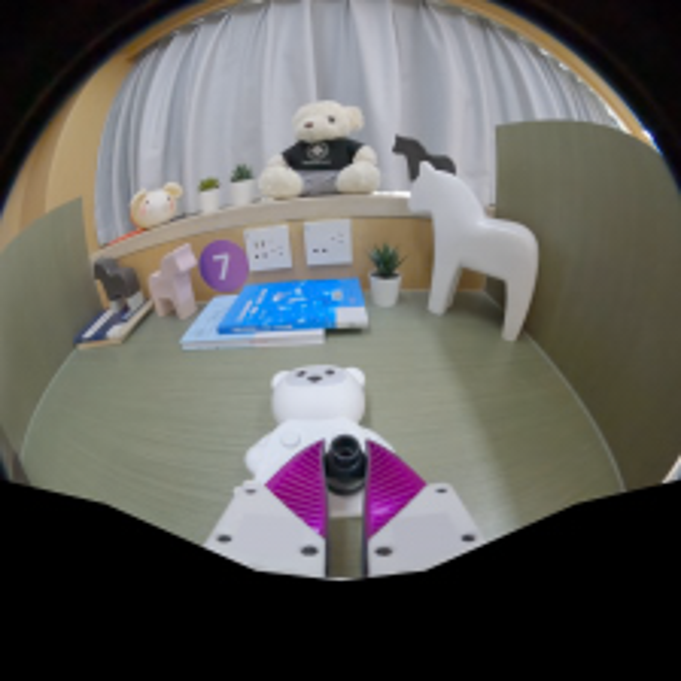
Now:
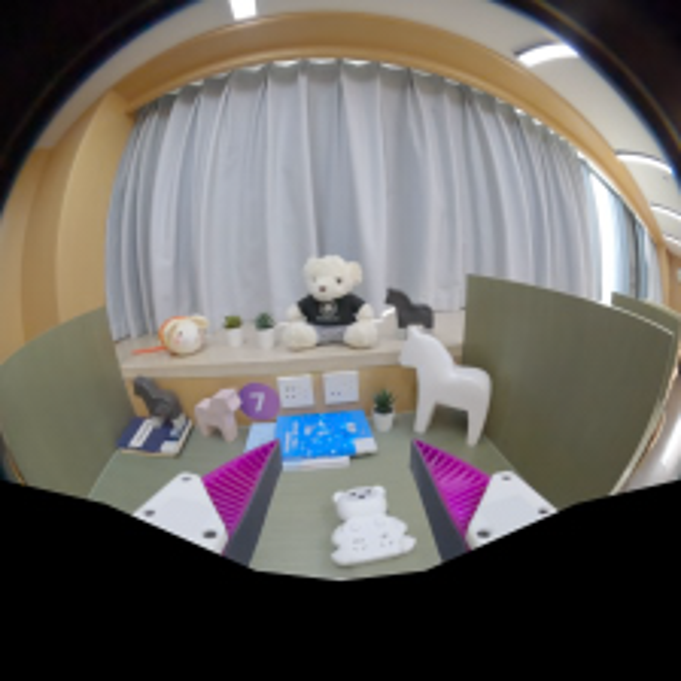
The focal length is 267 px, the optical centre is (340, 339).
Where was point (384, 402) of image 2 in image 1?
[386, 263]
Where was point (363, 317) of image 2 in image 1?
[361, 159]
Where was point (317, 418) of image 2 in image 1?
[295, 285]
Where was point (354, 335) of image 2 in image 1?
[348, 177]
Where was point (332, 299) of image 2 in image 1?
[323, 140]
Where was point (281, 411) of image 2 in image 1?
[249, 278]
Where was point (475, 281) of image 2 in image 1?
[508, 129]
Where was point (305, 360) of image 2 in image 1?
[281, 206]
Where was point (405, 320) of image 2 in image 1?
[419, 170]
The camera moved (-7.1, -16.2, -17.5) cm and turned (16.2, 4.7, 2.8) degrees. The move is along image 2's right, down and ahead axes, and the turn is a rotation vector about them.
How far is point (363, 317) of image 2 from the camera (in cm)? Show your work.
In image 1: (361, 159)
Lens distortion: too large to triangulate
Depth by eye ~ 69.3 cm
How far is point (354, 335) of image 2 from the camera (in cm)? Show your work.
In image 1: (348, 177)
Lens distortion: too large to triangulate
Depth by eye ~ 67.7 cm
